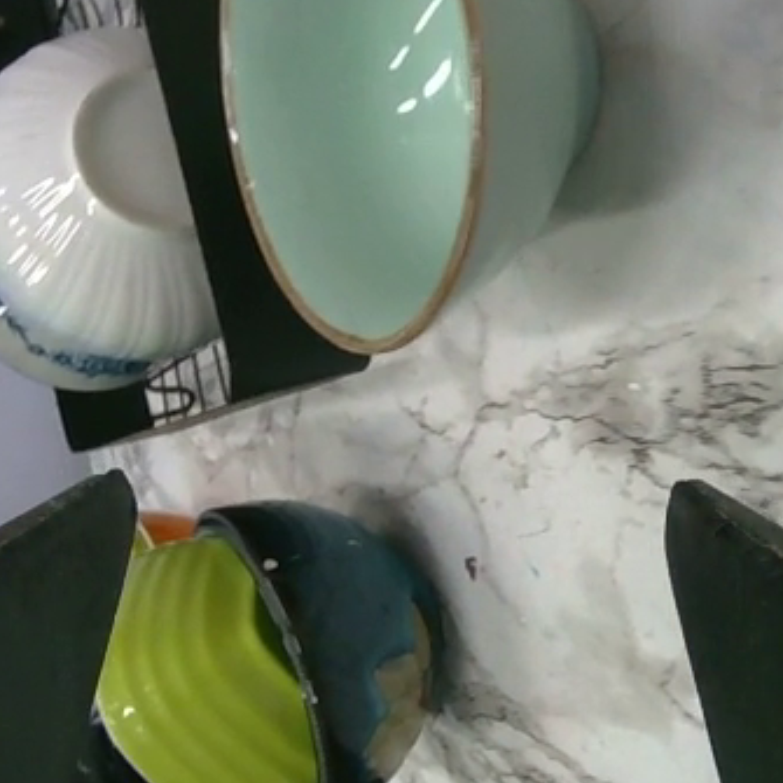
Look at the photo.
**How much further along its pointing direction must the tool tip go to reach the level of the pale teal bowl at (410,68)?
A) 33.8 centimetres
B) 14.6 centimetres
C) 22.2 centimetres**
B) 14.6 centimetres

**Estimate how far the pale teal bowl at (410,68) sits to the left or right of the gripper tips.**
0.1 centimetres right

